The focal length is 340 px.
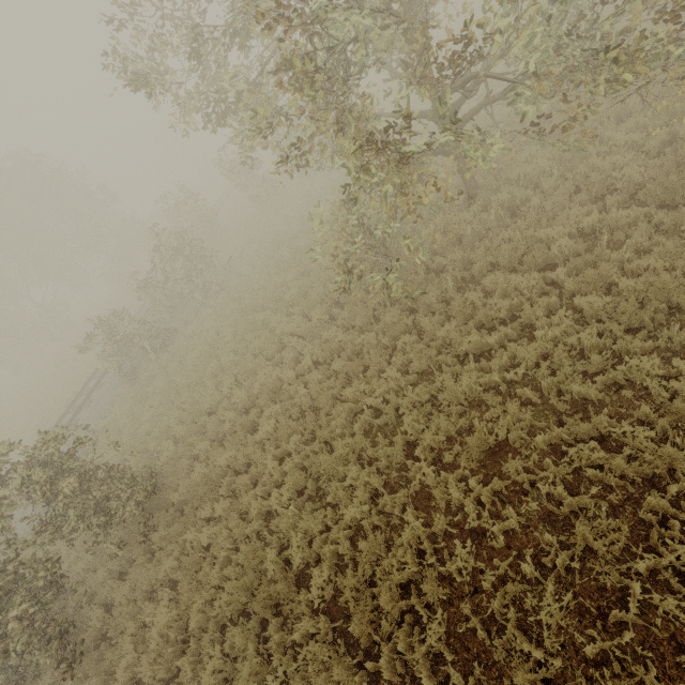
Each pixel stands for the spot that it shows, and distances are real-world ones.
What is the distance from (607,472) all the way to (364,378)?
497 centimetres

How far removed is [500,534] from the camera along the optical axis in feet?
15.5

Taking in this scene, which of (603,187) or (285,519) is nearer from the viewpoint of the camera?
(285,519)

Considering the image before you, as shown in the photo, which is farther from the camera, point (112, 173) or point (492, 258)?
point (112, 173)

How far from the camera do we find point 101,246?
28.7 m

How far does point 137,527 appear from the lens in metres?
9.59

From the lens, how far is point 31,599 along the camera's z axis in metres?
6.54

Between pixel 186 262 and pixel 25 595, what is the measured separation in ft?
44.6

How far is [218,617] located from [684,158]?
41.7ft

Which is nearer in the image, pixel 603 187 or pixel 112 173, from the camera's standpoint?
pixel 603 187

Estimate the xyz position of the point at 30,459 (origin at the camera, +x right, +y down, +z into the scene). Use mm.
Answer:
(-6800, 2554, 7465)

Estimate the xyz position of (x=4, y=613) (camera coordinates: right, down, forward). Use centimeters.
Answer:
(-629, 505, 638)

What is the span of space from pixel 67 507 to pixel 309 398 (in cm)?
598

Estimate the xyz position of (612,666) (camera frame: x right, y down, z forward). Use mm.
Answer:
(3031, 3632, 3842)

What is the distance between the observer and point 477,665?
14.5 ft

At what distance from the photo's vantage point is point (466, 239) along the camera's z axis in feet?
30.9

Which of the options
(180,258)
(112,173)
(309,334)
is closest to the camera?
(309,334)

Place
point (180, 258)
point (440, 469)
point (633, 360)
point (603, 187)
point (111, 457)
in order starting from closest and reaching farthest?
point (633, 360) < point (440, 469) < point (603, 187) < point (111, 457) < point (180, 258)

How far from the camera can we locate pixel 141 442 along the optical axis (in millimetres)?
12625

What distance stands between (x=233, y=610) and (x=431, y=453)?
15.7ft

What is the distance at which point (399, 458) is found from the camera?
654 centimetres

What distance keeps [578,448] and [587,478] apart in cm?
46

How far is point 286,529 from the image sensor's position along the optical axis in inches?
268
